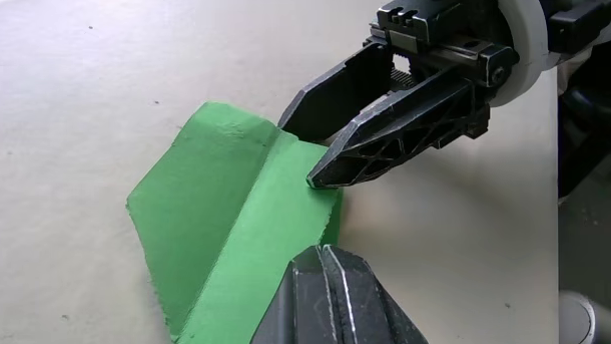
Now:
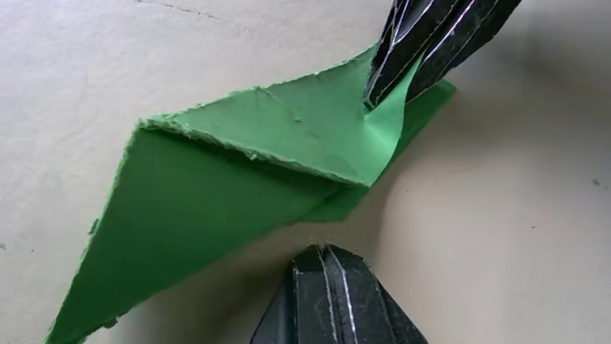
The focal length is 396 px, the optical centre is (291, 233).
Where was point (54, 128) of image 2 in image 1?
[110, 227]
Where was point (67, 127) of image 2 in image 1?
[120, 227]
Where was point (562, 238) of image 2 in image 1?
out of view
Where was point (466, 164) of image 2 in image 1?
[413, 285]
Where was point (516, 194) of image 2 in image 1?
[448, 312]
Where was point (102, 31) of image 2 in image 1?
[151, 150]
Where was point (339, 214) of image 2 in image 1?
hidden
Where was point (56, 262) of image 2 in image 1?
[105, 333]
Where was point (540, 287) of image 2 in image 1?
out of view
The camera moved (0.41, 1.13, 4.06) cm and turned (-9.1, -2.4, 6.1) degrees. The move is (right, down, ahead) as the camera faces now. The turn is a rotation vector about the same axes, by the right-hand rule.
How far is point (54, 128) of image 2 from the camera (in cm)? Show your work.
Same point in image 1: (110, 227)
Lens distortion: small
Without the rotation = (110, 227) rotated by (9.1, 2.4, -6.1) degrees = (125, 183)
Parallax in x = 125 - 54 = 71 px
Pixels from centre = 125 - 291 = -166 px
Depth = (focal length * move right - pixels from centre * move ahead) / parallax = (396 * 0.41 - (-166) * 4.06) / 71 = (162.36 - (-673.96)) / 71 = 836.32 / 71 = 11.8 cm
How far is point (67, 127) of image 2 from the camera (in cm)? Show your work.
Same point in image 1: (120, 227)
Lens distortion: small
Without the rotation = (120, 227) rotated by (9.1, 2.4, -6.1) degrees = (135, 182)
Parallax in x = 135 - 67 = 68 px
Pixels from centre = 135 - 291 = -156 px
Depth = (focal length * move right - pixels from centre * move ahead) / parallax = (396 * 0.41 - (-156) * 4.06) / 68 = (162.36 - (-633.36)) / 68 = 795.72 / 68 = 11.7 cm
